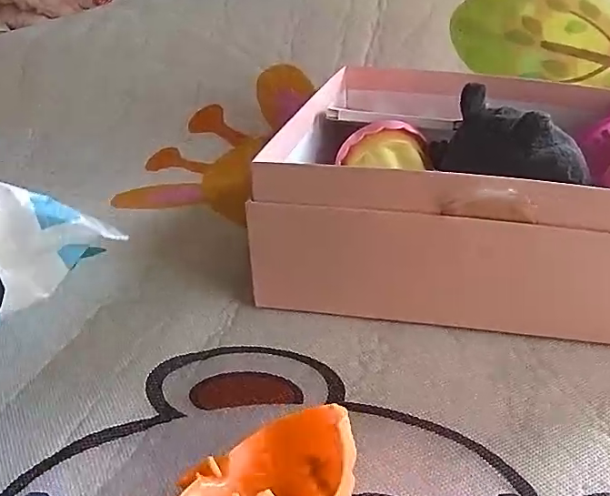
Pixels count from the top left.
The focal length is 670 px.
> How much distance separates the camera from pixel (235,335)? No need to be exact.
It's about 11 inches away.
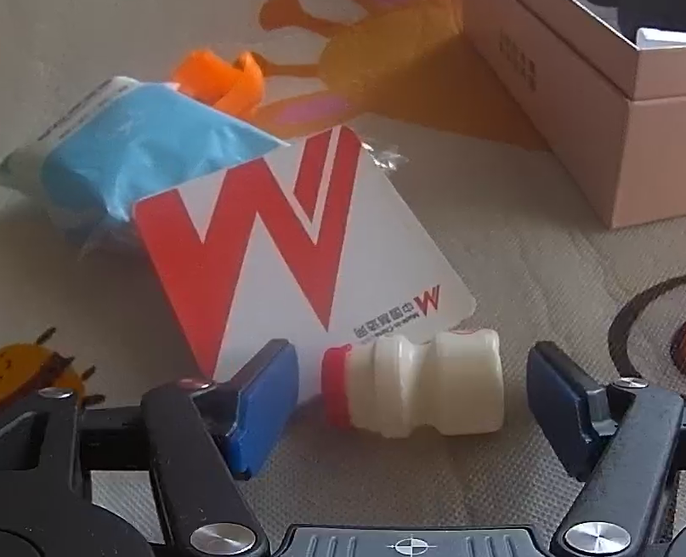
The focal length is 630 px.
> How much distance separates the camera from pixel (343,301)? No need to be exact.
It's about 7 inches away.
